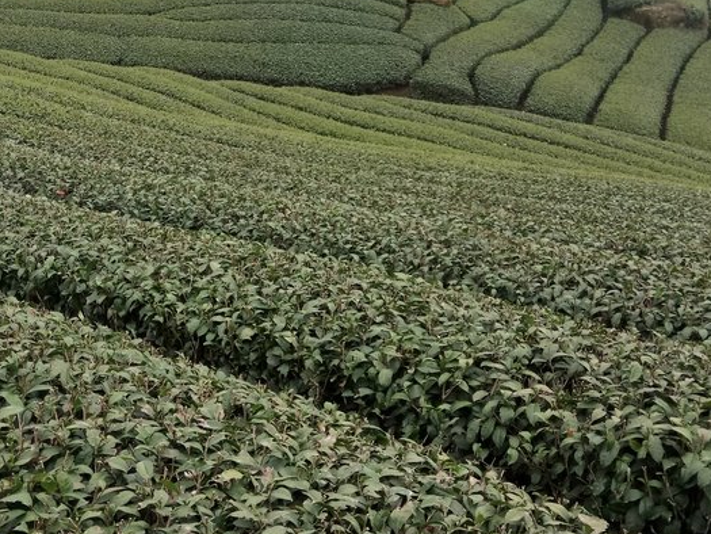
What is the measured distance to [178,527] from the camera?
158 inches

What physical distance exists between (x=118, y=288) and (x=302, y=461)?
181 inches

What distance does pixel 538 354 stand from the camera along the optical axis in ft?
23.9

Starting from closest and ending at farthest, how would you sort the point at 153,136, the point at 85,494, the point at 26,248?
the point at 85,494 → the point at 26,248 → the point at 153,136

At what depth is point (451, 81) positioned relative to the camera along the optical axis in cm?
4178

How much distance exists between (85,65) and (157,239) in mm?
28967

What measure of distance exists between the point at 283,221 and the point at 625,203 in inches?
350

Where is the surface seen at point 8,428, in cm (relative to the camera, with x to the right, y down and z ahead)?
(-202, 94, 487)

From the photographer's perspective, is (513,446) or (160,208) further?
(160,208)

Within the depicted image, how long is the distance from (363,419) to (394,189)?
39.1ft

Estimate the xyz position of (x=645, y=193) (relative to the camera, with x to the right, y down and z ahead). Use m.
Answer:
(6.93, -1.77, 20.79)

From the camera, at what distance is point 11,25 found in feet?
132

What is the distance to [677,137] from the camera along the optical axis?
137ft

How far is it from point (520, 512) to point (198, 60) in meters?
38.4

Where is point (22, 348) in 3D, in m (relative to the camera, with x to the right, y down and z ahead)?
(-2.38, 0.58, 5.98)

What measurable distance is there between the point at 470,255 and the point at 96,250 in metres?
4.93

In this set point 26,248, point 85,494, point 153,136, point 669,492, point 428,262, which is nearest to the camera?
point 85,494

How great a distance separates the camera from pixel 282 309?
8.02 m

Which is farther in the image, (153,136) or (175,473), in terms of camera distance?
(153,136)

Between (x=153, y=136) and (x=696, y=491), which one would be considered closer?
(x=696, y=491)

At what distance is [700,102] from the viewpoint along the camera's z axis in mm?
45557

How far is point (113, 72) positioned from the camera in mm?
35704

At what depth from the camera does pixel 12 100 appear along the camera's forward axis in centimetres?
2440
